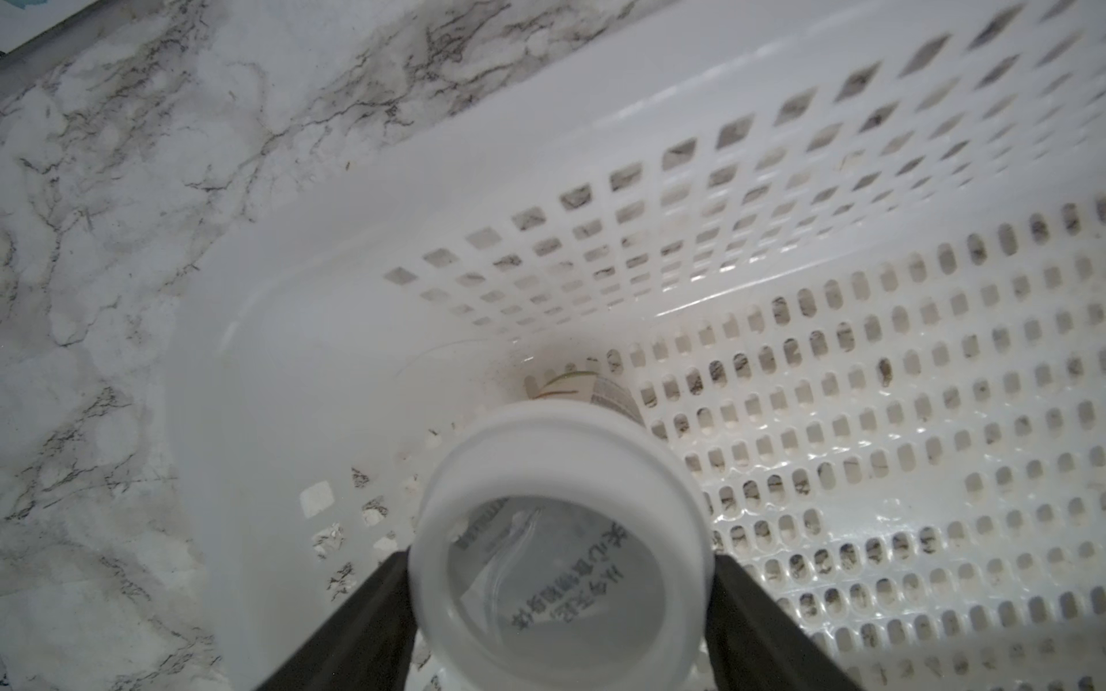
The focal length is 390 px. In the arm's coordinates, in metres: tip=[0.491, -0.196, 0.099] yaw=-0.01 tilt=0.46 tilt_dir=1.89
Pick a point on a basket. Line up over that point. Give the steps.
Basket: pixel (777, 212)
Spot straight below the gripper: (558, 571)
Offset right in the picture ≈ 0.058 m
Offset up in the picture ≈ 0.087 m
Picture right, in the arm's axes = (cos(yaw), sin(yaw)) = (cos(-0.01), sin(-0.01)) = (1.000, -0.010)
Picture up, in the arm's axes = (-sin(yaw), cos(yaw)) = (0.010, 1.000)
Move = offset right × picture right + offset up × picture up = 0.058 × (1.000, -0.010) + 0.087 × (0.010, 1.000) = (0.059, 0.086) m
New position = tip + move = (0.491, -0.196) + (0.059, 0.086) = (0.550, -0.110) m
Length of the move = √(0.059² + 0.086²) = 0.104 m
Lined up before the move (within 0.02 m)? 0.104 ≥ 0.02, so no
